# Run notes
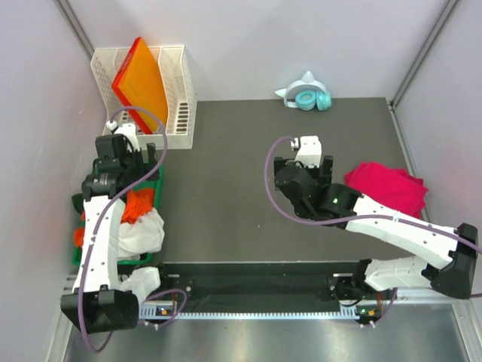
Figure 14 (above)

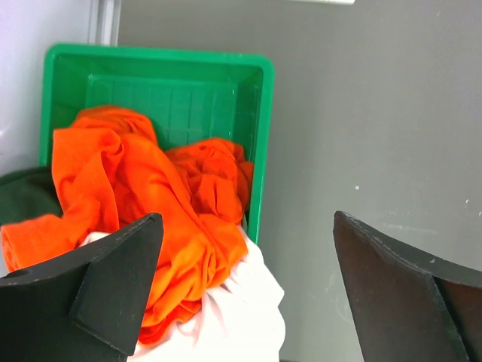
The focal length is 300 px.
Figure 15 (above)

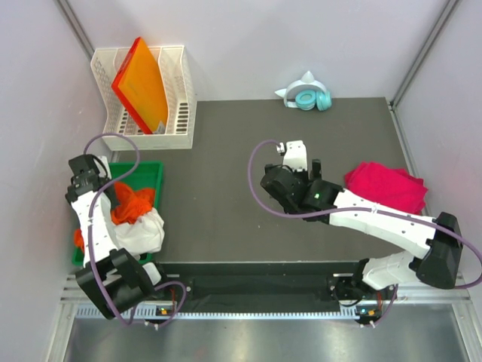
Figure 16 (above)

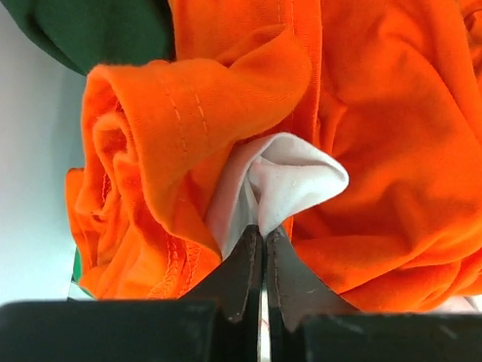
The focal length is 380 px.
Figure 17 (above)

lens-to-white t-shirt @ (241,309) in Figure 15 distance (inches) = 11
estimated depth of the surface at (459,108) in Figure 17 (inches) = 5
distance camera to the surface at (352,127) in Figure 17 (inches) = 7
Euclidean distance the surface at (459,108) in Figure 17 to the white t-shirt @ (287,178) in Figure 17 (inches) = 3
